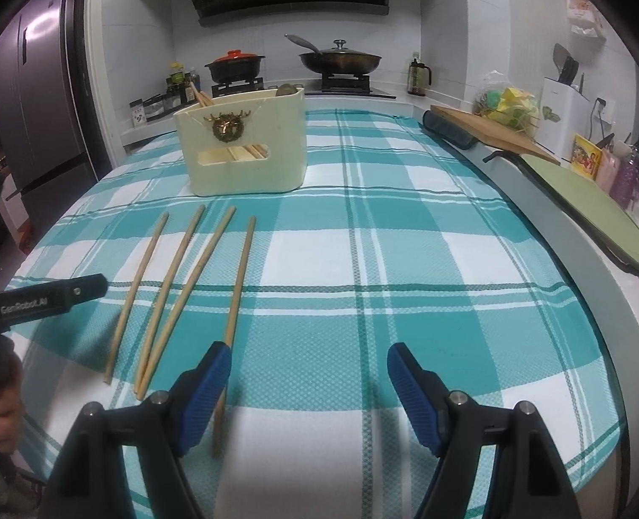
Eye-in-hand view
The spot at <456, 187> sits 34.3 cm from the camera.
The spot at <179, 97> lies at roughly 89.2 cm from the camera.
The camera depth at the spot at <486, 94> is 59.0 cm.
In this image, the depth of the spot at <219, 279> is roughly 21.1 cm.
